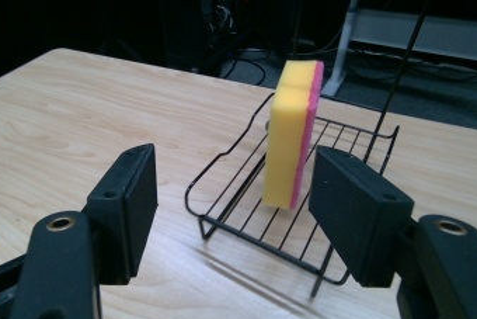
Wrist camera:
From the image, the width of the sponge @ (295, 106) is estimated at 2.9 centimeters.
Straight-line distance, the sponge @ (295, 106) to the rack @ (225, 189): 15.8 centimeters.
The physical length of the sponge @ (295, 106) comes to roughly 12.5 centimeters.
